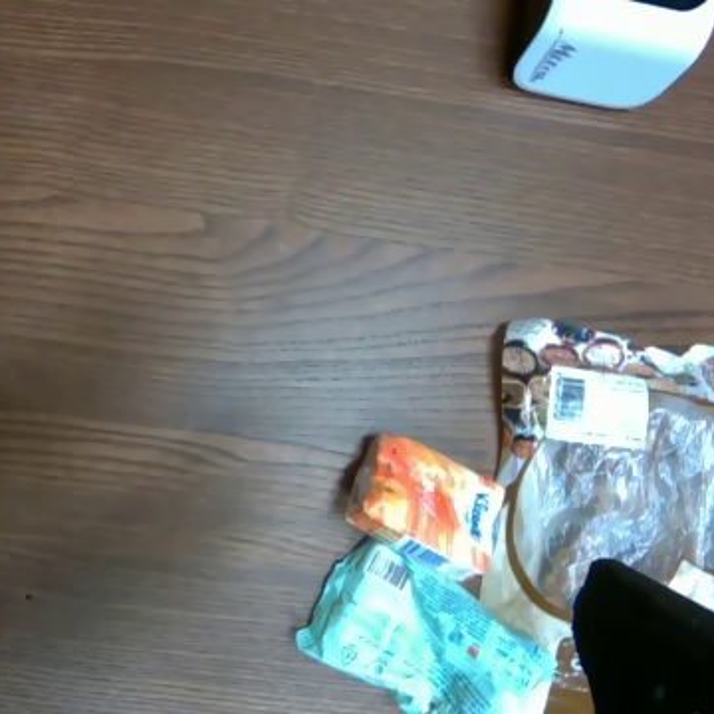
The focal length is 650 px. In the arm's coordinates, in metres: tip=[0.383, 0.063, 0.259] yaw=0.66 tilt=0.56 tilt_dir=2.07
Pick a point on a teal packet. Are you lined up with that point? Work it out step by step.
Teal packet: at (403, 631)
Where the gripper would land: (217, 464)
Error right in the image: about 0.097 m
Error up in the image: about -0.085 m
Image right, in the arm's axes = (cos(yaw), sin(yaw)) = (cos(0.66), sin(0.66)) = (0.790, 0.613)
Image up, in the arm's axes = (-sin(yaw), cos(yaw)) = (-0.613, 0.790)
Move = error right * image right + error up * image up = 0.097 * (0.790, 0.613) + (-0.085) * (-0.613, 0.790) = (0.129, -0.008) m
Goal = tip + move = (0.383, 0.063) + (0.129, -0.008) = (0.512, 0.055) m
Length of the move = sqrt(0.129^2 + (-0.008)^2) = 0.129 m
Lined up (within 0.02 m)? 0.129 >= 0.02, so no
